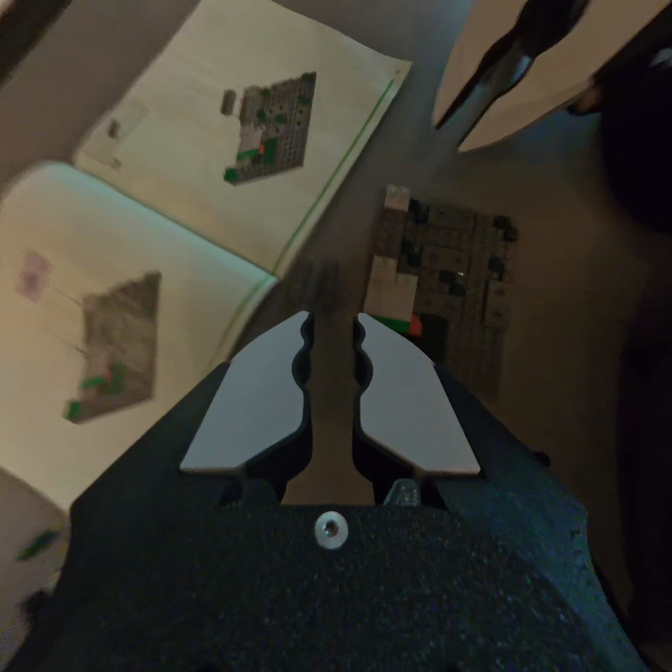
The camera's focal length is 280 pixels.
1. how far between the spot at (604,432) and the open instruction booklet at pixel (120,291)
Roughly 32.8 cm.
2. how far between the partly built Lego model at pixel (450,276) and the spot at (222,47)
Roughly 25.3 cm.
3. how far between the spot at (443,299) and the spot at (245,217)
Roughly 15.0 cm.
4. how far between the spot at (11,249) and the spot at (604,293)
Roughly 40.3 cm.
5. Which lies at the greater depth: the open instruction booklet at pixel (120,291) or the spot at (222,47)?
The spot at (222,47) is more distant.
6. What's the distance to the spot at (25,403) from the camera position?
18.3 cm.
